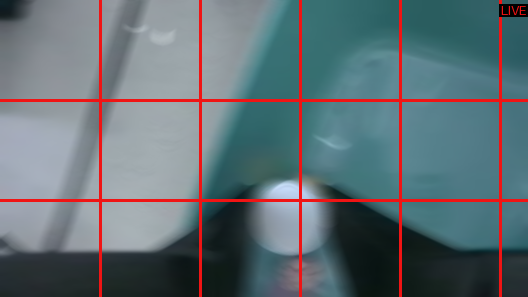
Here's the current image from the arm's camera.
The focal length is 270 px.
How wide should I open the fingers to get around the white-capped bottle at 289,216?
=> Approx. 0.026m
